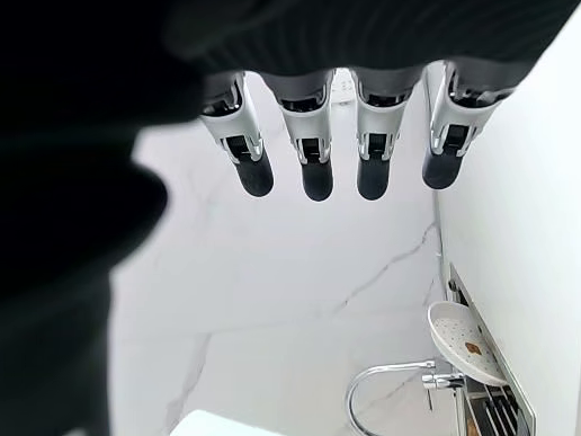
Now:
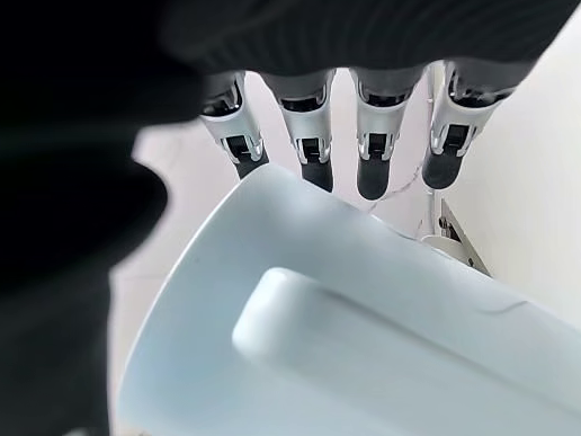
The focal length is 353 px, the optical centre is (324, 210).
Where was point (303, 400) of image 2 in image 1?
out of view
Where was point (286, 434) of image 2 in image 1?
out of view
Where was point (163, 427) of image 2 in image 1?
out of view
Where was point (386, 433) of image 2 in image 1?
out of view
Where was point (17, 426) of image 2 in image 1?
on the gripper
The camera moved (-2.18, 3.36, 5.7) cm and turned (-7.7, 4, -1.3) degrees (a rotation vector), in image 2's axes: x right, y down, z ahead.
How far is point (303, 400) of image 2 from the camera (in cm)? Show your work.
Match in image 1: out of view, so can't triangulate
Depth by eye ≈ 7.1 cm
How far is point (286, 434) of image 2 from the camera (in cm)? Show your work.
Match in image 1: out of view, so can't triangulate
Depth by eye ≈ 7.1 cm
